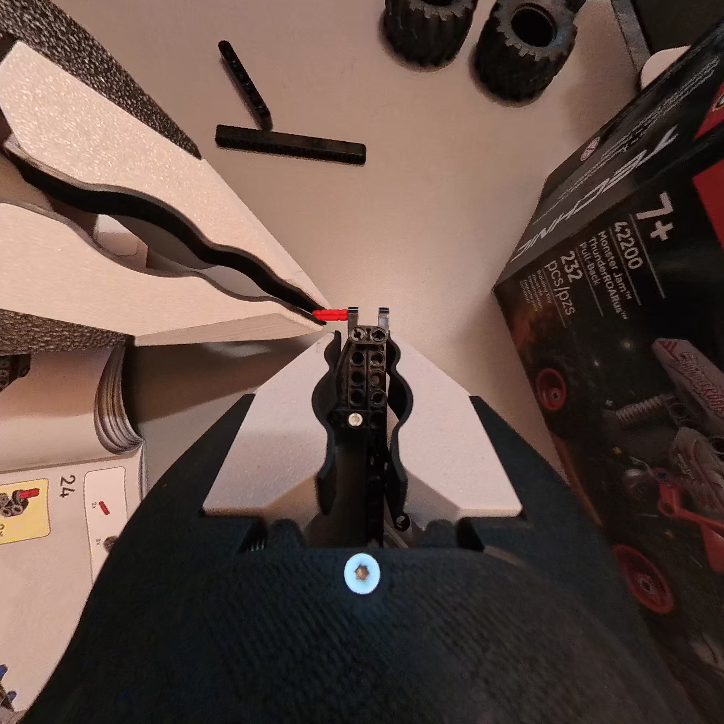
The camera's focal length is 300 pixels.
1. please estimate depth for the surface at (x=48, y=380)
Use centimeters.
approx. 13.8 cm
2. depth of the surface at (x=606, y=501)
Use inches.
approx. 6.0 in
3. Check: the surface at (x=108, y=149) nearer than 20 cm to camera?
yes
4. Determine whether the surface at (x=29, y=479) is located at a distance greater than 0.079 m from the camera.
yes
